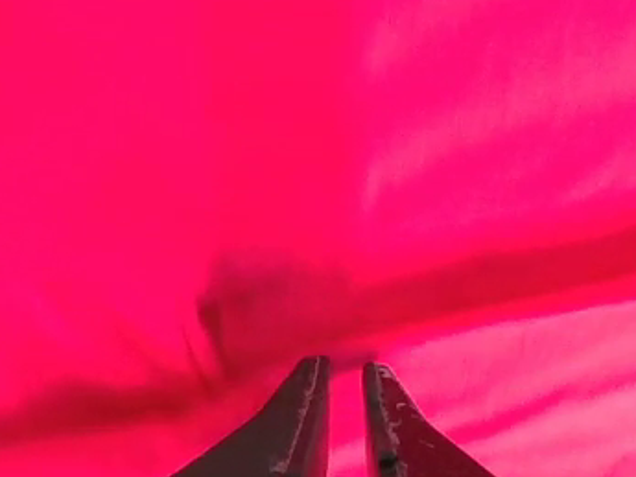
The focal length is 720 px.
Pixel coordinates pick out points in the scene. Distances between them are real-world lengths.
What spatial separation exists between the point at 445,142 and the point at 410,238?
0.071 feet

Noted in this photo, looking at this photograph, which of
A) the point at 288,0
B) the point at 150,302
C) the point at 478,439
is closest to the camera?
the point at 288,0

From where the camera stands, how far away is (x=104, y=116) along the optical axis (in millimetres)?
135

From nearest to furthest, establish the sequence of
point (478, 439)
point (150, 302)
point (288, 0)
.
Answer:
1. point (288, 0)
2. point (150, 302)
3. point (478, 439)

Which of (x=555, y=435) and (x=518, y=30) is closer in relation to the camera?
(x=518, y=30)

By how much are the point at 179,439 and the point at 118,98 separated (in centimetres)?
7.8

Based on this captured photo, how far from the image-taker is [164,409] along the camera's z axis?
16.3 centimetres

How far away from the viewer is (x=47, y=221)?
14.2 centimetres

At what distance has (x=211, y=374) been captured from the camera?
0.16m

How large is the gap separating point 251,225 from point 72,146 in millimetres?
37

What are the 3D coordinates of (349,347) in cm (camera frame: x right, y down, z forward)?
(0.7, 2.4, 16.0)

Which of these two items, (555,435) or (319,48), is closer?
(319,48)

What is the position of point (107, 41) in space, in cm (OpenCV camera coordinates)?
(-3.7, -3.4, 13.0)

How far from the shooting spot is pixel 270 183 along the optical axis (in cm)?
14.4

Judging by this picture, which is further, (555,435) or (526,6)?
(555,435)

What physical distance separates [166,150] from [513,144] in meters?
0.07

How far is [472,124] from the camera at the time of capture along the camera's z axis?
14.3cm

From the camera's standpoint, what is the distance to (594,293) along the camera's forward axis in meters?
0.16

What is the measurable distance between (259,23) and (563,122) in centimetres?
6.3

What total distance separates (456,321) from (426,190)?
1.26 inches

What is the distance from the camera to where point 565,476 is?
0.18 m

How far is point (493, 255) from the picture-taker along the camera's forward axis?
0.512 feet

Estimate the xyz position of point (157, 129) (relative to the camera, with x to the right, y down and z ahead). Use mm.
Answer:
(-30, -20, 137)
